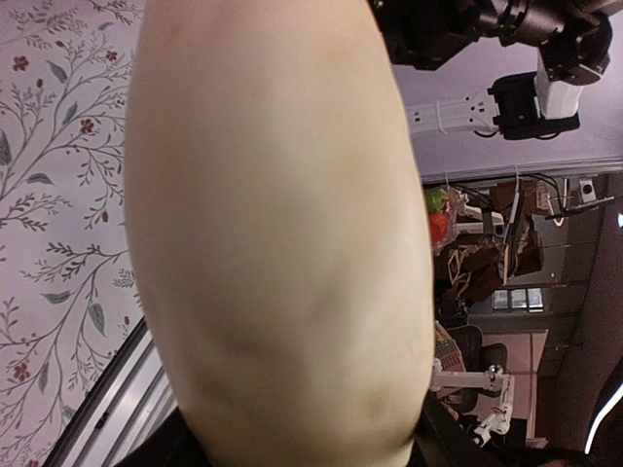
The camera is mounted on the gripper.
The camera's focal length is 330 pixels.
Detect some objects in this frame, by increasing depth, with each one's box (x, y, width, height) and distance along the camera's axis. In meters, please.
1. green toy vegetable: [425, 189, 23, 24], 0.852 m
2. red toy vegetable: [428, 212, 21, 32], 0.874 m
3. black office chair: [444, 325, 64, 88], 1.557 m

